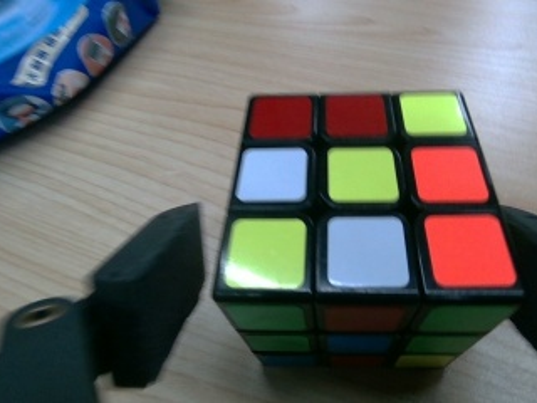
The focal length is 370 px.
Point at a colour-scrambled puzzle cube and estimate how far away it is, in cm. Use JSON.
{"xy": [364, 209], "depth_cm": 6.6}
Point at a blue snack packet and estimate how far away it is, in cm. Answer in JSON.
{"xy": [34, 57], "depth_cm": 17.2}
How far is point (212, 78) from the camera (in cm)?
19.6
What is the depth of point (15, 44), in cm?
17.3
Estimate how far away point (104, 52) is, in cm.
19.7
